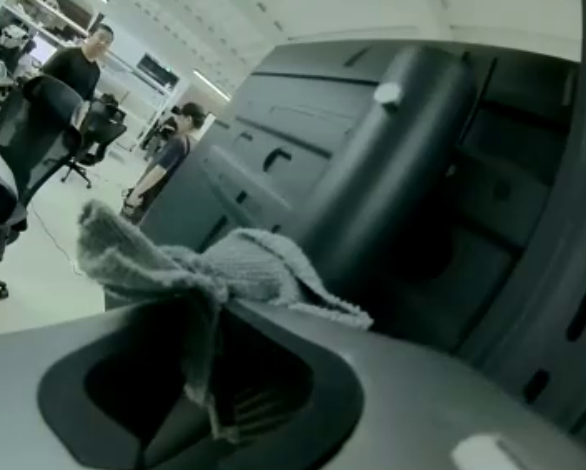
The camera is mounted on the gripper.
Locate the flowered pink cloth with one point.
No flowered pink cloth visible.
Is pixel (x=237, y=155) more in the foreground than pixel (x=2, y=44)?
Yes.
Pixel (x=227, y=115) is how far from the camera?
Roughly 0.475 meters.
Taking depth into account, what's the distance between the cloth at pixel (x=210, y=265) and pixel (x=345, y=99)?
Roughly 0.309 meters.
